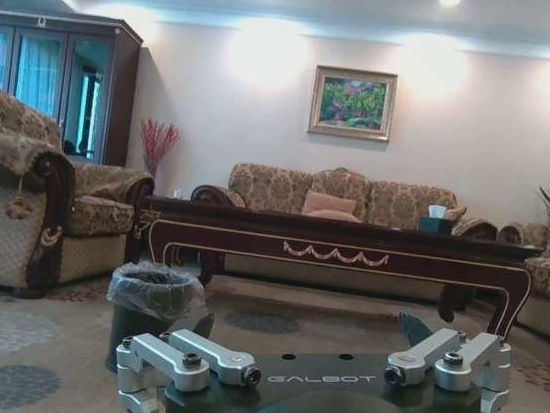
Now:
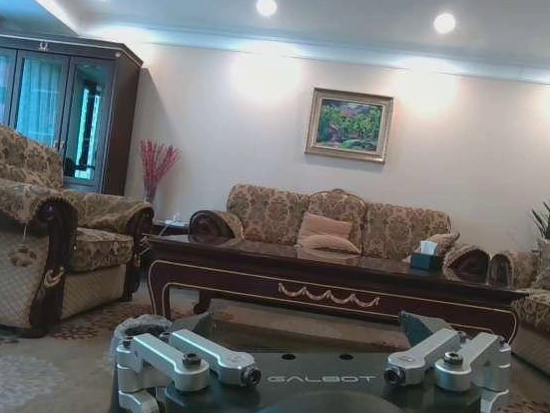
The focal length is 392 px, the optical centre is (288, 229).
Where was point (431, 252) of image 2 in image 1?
[440, 216]
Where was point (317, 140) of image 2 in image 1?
[320, 119]
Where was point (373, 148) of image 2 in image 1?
[377, 126]
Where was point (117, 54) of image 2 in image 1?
[116, 30]
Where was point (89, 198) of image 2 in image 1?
[88, 168]
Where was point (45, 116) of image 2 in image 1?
[44, 94]
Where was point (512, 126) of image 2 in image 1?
[519, 103]
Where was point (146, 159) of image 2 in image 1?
[146, 138]
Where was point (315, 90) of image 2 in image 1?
[318, 68]
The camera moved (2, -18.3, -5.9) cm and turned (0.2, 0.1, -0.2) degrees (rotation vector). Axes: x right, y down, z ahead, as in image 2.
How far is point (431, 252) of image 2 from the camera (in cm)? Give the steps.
In image 1: (440, 216)
Lens distortion: small
With the camera's turn undone = (440, 216) rotated by (-0.2, -0.1, 0.2) degrees = (439, 218)
Parallax in y = 218 - 252 = -34 px
Pixels from centre = 218 - 229 = -11 px
Depth = (focal length × move down - pixels from centre × move ahead) / parallax = (392 × (-18.3) - (-11) × (-5.9)) / (-34) = (-7173.6 - 64.9) / (-34) = -7238.5 / (-34) = 212.9 cm
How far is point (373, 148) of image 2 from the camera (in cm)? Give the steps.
In image 1: (377, 126)
Lens distortion: small
With the camera's turn undone = (377, 126) rotated by (-0.2, -0.1, 0.2) degrees = (377, 128)
Parallax in y = 128 - 148 = -20 px
Pixels from centre = 128 - 229 = -101 px
Depth = (focal length × move down - pixels from centre × move ahead) / parallax = (392 × (-18.3) - (-101) × (-5.9)) / (-20) = (-7173.6 - 595.9) / (-20) = -7769.5 / (-20) = 388.5 cm
